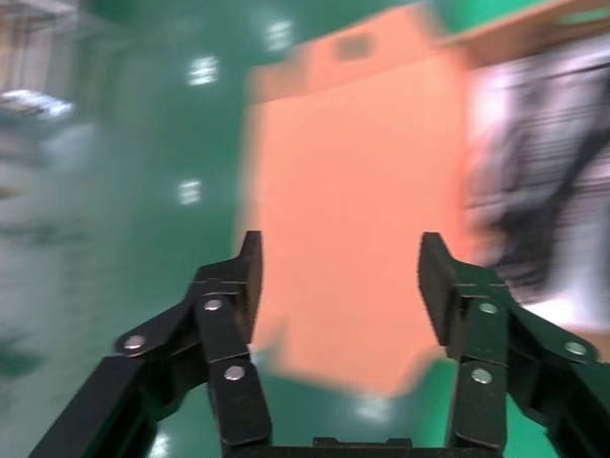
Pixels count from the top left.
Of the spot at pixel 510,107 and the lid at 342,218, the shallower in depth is the spot at pixel 510,107.
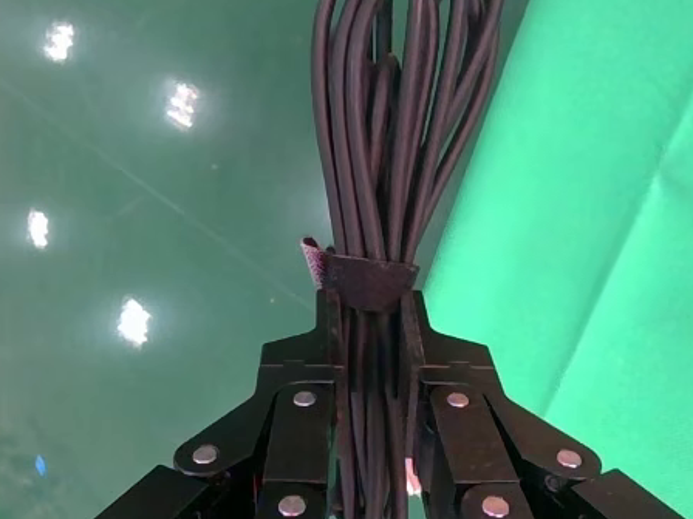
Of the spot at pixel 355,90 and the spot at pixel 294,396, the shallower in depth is the spot at pixel 294,396.
